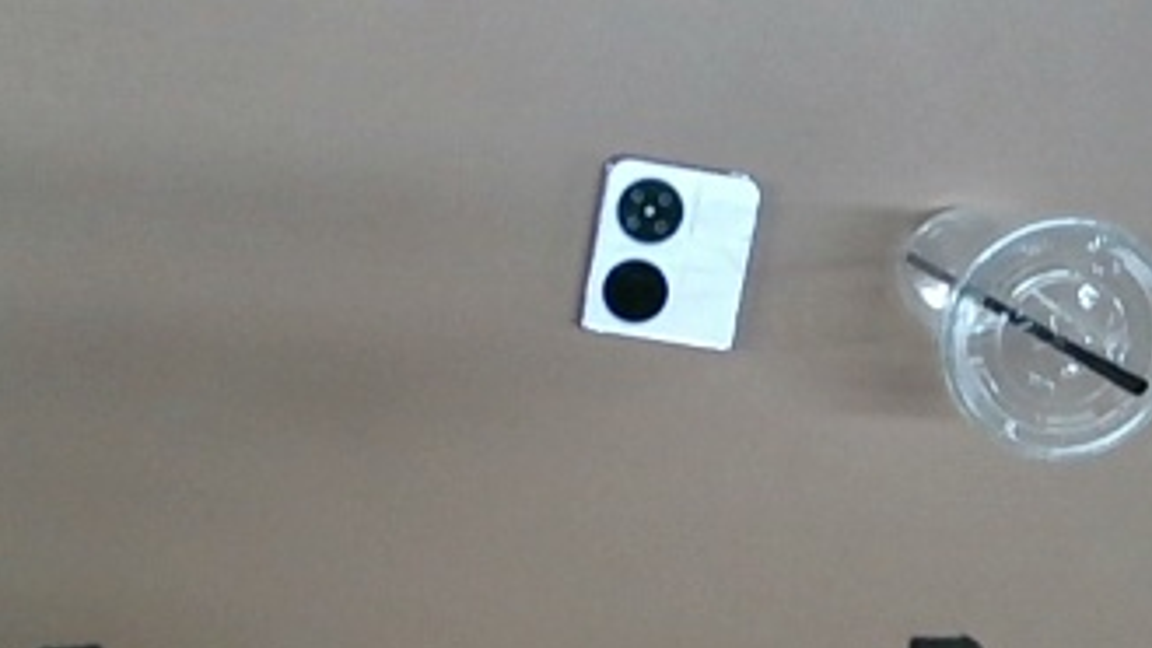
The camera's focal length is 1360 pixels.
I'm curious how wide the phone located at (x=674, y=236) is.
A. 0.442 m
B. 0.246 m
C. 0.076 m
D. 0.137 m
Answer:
C.
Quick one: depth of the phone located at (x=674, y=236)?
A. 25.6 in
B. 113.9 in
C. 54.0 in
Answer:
A.
